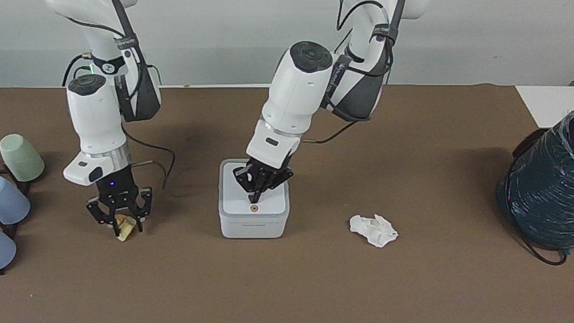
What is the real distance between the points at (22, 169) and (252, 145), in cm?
61.4
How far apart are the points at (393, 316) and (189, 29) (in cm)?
143.1
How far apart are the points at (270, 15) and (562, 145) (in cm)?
124.0
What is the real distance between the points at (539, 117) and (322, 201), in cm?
72.9
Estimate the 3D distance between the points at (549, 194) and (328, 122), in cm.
53.3
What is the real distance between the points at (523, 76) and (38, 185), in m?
2.304
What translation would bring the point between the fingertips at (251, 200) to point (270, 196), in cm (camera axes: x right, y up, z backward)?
4.0, 0.9, 0.2
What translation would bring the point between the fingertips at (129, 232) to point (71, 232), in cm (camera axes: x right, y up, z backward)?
-13.8, -0.1, -1.7
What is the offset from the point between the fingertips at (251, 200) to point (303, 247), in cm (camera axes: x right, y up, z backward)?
11.9, -11.3, -6.5
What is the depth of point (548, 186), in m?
0.863
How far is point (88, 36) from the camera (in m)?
1.194
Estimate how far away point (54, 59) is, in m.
1.912
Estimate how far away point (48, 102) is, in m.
1.194
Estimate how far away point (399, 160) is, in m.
1.089
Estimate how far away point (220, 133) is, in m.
1.140
